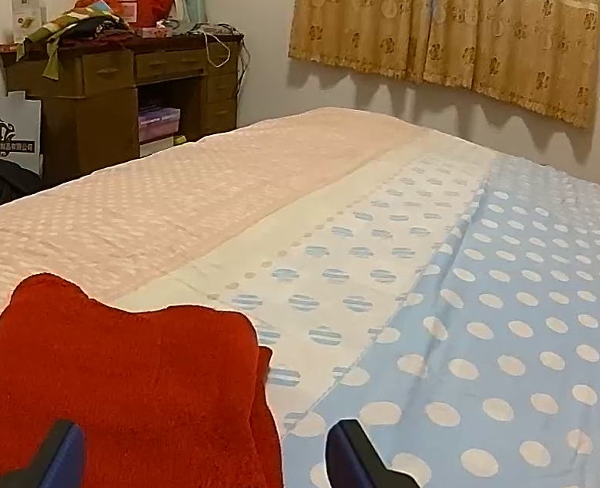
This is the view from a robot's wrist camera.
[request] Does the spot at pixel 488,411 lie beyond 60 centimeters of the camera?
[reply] no
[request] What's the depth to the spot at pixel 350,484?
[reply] approximately 9.5 centimeters
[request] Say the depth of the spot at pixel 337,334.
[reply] approximately 43.5 centimeters
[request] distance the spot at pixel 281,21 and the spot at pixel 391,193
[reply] approximately 191.1 centimeters
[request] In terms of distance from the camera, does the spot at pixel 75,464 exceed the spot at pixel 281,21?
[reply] no
